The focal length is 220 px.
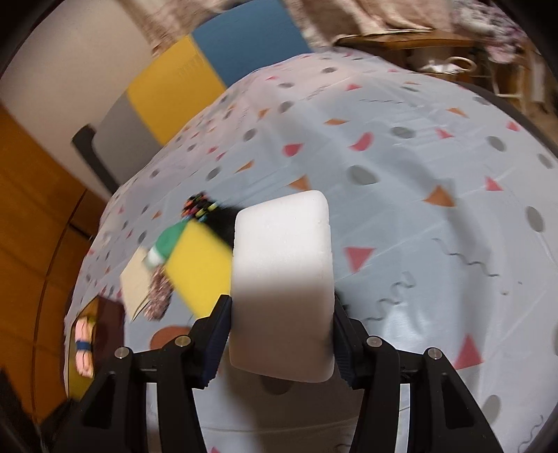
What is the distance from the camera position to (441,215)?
149 mm

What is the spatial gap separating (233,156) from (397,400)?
39.5 centimetres

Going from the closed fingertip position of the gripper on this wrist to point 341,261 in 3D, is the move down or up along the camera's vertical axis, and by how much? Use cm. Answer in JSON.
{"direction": "up", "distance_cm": 2.1}

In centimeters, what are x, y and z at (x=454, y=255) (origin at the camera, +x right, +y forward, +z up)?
(14.2, 12.9, -0.9)

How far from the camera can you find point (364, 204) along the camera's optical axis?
0.620 feet

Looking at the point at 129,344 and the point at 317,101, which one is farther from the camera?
the point at 317,101

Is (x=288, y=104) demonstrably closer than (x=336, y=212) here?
No

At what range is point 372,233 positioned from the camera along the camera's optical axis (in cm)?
17.4

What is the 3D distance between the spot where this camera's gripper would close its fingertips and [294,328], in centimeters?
3.6

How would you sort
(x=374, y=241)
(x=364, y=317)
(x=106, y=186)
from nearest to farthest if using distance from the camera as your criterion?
(x=364, y=317) < (x=374, y=241) < (x=106, y=186)

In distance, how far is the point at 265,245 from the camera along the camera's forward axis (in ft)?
0.36

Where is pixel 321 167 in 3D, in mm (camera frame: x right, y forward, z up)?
(50, 233, 88)

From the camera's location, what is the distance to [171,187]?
474 millimetres

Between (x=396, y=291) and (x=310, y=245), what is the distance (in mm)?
93

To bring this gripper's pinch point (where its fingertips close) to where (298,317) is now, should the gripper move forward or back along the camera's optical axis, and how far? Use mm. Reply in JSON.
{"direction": "back", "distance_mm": 35}

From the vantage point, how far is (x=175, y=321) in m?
0.23

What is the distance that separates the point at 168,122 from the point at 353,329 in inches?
38.81

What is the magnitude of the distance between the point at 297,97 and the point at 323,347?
1.221 ft

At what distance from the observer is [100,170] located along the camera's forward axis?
881mm

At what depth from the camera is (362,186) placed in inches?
7.71

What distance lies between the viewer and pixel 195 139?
0.58 m

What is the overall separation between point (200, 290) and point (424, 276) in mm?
194

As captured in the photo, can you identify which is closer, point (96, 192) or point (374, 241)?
point (374, 241)

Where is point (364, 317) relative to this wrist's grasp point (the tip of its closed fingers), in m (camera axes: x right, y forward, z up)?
(0.064, 0.016, -0.019)

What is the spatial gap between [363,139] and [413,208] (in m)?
0.12

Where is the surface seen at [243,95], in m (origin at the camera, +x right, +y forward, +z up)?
(-0.085, 0.438, 0.371)

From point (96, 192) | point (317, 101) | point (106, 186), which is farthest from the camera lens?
point (96, 192)
